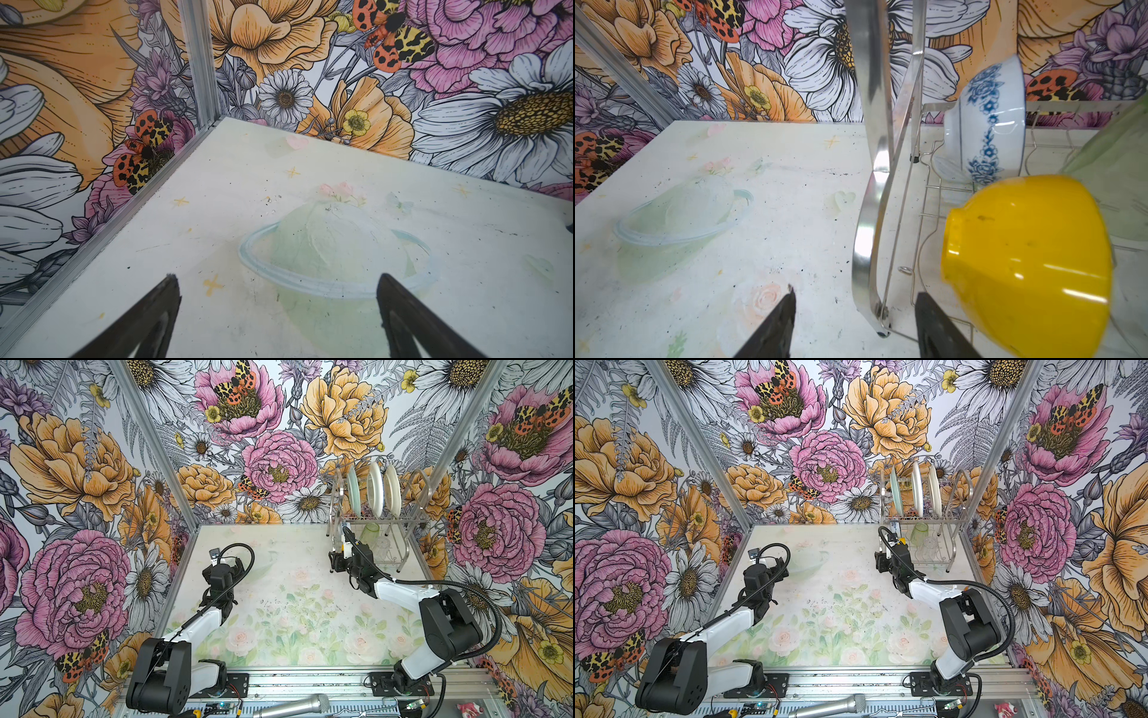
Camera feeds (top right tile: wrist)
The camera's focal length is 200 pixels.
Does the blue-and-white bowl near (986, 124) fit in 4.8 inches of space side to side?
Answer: yes
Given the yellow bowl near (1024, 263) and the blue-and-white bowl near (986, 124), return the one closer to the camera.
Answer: the yellow bowl
